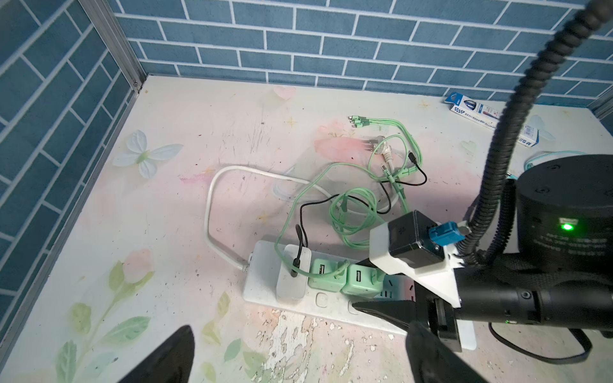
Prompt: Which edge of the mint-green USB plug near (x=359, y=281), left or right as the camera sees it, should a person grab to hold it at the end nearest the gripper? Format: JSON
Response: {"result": "left"}

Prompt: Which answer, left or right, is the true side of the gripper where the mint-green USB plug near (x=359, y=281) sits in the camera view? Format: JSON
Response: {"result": "right"}

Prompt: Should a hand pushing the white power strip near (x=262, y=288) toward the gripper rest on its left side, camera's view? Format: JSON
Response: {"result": "yes"}

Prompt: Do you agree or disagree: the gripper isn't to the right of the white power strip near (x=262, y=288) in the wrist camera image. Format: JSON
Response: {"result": "disagree"}

